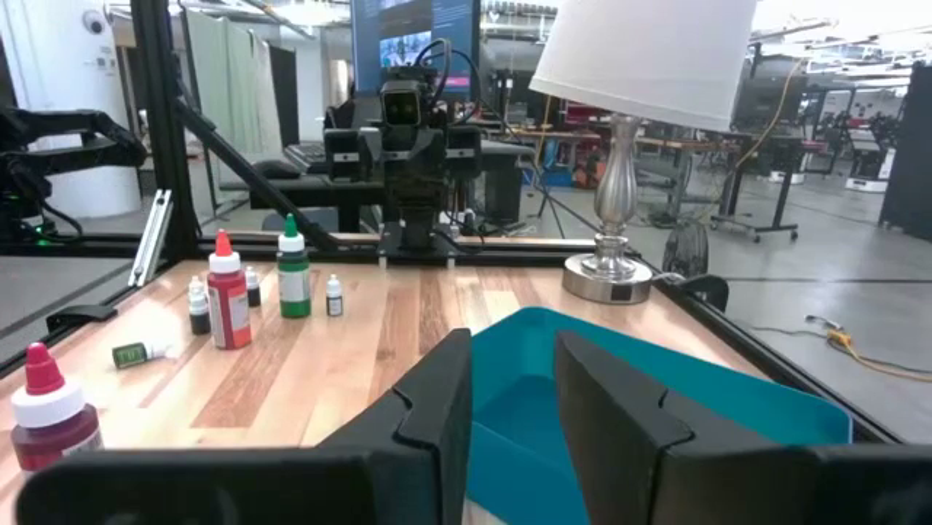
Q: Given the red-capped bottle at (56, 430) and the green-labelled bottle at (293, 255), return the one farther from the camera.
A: The green-labelled bottle
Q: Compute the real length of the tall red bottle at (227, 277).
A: 12.1 cm
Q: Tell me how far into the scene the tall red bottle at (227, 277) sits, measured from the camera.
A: 45.9 cm
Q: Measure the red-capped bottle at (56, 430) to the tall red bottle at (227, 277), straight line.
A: 23.2 cm
